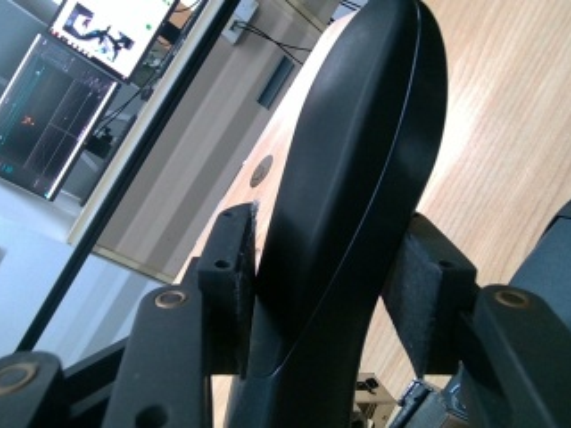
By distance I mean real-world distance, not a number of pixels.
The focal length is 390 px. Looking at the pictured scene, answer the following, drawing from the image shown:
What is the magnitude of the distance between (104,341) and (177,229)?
1.631 feet

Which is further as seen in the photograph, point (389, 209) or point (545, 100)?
point (545, 100)

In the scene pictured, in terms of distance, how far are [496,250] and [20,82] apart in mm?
1966

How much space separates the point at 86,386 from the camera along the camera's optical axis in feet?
0.208

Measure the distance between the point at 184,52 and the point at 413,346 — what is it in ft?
4.517

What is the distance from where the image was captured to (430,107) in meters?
0.075

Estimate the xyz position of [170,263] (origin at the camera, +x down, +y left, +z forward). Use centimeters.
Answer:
(19.8, 46.5, 155.5)

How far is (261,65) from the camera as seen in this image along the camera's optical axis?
154.9 centimetres

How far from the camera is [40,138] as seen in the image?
167.6cm

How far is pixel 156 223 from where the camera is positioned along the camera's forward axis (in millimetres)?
1503

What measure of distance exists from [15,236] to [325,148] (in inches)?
59.76

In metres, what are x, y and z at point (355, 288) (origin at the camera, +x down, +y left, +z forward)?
(0.015, -0.015, 0.081)

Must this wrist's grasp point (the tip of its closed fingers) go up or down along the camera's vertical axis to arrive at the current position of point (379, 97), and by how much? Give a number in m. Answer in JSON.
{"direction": "up", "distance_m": 0.029}

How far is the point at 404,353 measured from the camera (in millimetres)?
206

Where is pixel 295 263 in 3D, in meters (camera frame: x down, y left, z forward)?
(0.010, -0.002, 0.081)

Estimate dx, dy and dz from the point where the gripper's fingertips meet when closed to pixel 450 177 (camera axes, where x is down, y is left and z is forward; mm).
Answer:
(-30, -94, 125)

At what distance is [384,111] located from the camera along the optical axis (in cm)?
7.3

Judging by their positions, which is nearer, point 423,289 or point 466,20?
point 423,289

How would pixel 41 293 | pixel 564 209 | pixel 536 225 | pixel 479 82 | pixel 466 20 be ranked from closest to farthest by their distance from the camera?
pixel 564 209
pixel 536 225
pixel 479 82
pixel 466 20
pixel 41 293

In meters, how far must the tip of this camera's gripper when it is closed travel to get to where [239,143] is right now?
1.535

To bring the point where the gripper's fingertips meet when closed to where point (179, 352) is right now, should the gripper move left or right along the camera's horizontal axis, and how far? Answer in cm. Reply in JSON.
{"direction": "left", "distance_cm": 2.3}

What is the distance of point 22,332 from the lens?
4.342 feet

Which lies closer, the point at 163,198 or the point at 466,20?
the point at 466,20

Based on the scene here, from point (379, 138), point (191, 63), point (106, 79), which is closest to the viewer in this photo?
point (379, 138)

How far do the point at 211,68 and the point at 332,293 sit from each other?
1.538 meters

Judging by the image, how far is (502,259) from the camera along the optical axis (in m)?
0.188

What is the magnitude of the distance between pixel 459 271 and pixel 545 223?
138 mm
